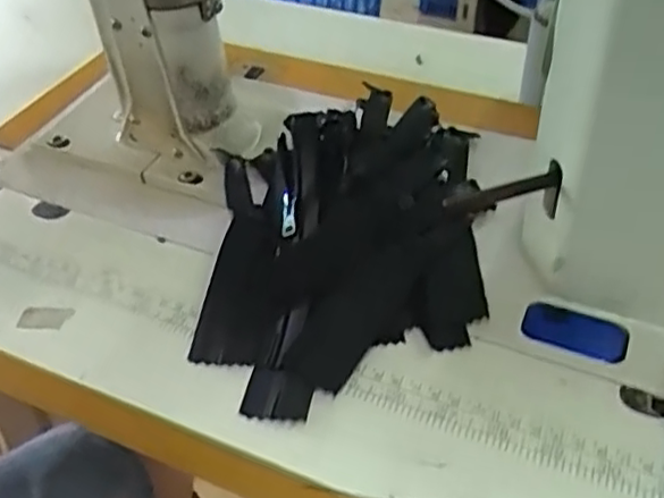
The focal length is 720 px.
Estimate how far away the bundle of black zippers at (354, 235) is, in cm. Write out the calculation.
Edges: (306, 111), (306, 418)
Actual span: about 18.2 cm
Span in pixels = 418 - 111 = 307 px
Depth = focal length * actual span / span in pixels = 720 * 18.2 / 307 = 42.7 cm
